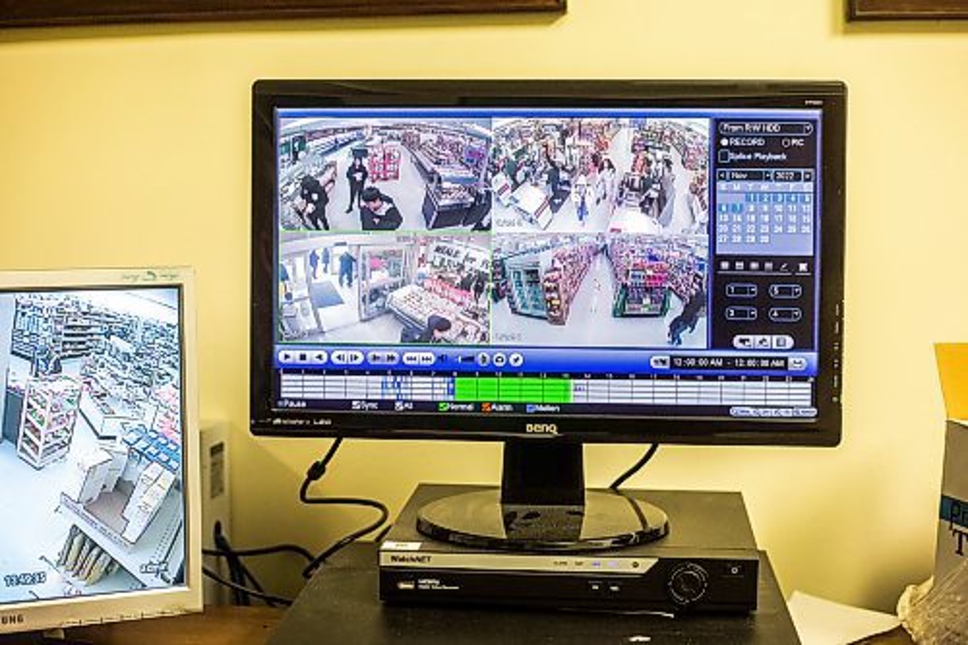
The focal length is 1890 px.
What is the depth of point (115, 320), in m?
1.590
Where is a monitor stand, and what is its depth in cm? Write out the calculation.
Position in the image: (543, 508)
Edges: (421, 508), (665, 514)
Size in the image = sqrt((665 - 421)**2 + (514 - 508)**2) = 244 px
Real size ~ 21.0 cm
Distance from the camera = focal length * real size / size in the image = 1890 * 21.0 / 244 = 162.7 cm
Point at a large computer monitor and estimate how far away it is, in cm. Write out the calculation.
Position in the image: (548, 277)
Edges: (252, 277), (839, 277)
Size in the image = 839 - 252 = 587 px
Real size ~ 50.5 cm
Distance from the camera = focal length * real size / size in the image = 1890 * 50.5 / 587 = 162.6 cm
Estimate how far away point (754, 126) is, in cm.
161.1
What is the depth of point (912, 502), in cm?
180.6
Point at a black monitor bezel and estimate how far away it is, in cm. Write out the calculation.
Position in the image: (546, 97)
Edges: (256, 248), (843, 266)
Size in the image = sqrt((843 - 256)**2 + (266 - 248)**2) = 587 px
Real size ~ 50.4 cm
Distance from the camera = focal length * real size / size in the image = 1890 * 50.4 / 587 = 162.3 cm
